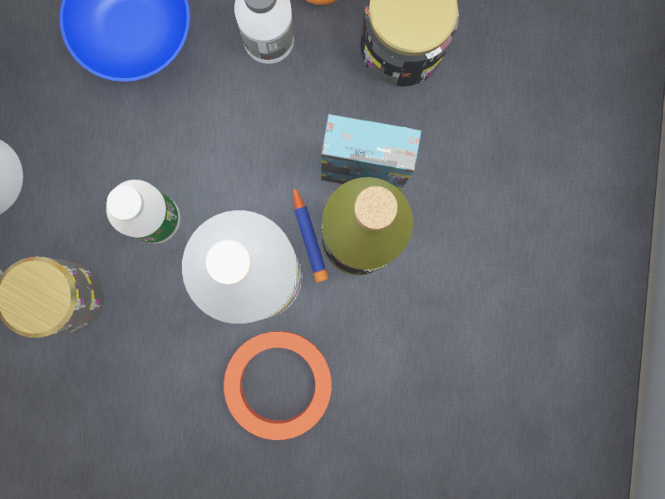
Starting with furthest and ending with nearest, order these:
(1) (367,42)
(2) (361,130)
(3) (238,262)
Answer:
(1) (367,42), (2) (361,130), (3) (238,262)

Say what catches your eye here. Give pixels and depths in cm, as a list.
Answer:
- bowl (124,35): 92.5 cm

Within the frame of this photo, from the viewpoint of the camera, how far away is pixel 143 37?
92.6 cm

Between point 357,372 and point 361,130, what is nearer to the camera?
point 361,130

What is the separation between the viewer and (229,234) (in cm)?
64.3

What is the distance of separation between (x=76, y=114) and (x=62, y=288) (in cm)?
21.5

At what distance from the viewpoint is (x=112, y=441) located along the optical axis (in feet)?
2.964

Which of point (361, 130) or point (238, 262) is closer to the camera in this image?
point (238, 262)

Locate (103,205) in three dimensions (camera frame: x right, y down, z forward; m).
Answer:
(-0.238, -0.045, 0.918)

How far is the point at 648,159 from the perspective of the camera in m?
0.928

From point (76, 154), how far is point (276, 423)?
0.348 meters

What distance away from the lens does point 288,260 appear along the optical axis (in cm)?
67.5

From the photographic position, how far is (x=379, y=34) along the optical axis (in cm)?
81.1

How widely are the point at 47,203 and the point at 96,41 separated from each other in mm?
177

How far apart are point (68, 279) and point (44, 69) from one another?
255 millimetres

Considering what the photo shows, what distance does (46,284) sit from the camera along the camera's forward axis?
0.803 meters

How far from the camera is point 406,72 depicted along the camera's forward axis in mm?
869

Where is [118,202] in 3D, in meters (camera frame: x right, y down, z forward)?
(-0.188, -0.041, 0.774)
